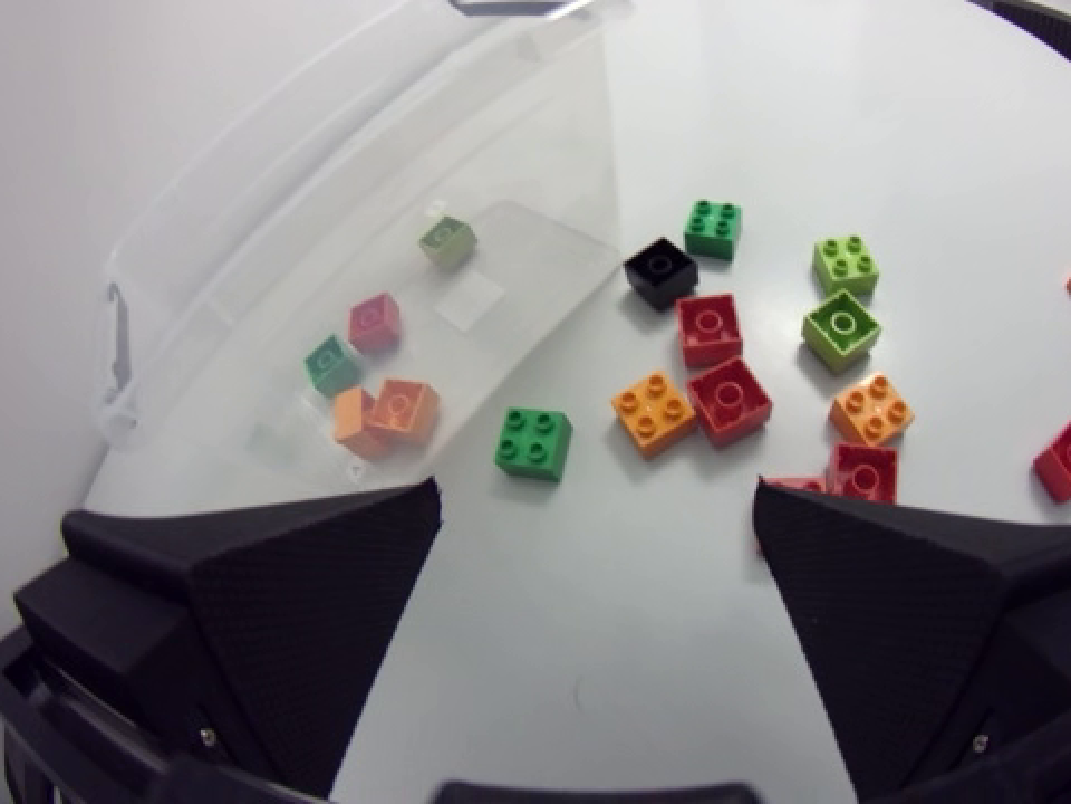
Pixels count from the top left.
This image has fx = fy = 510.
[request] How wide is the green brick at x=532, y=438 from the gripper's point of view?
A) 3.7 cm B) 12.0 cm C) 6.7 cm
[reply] A
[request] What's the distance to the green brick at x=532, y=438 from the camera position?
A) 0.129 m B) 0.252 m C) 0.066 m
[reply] B
